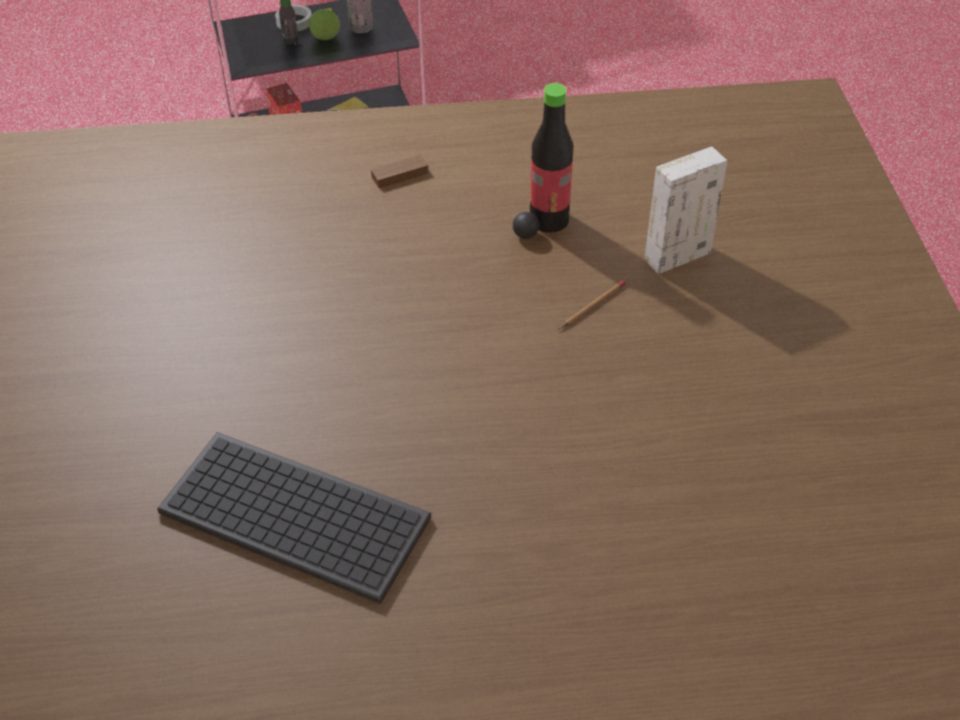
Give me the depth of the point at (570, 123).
Approximately 1.95 m
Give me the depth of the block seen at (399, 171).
Approximately 1.85 m
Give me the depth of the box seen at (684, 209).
Approximately 1.64 m
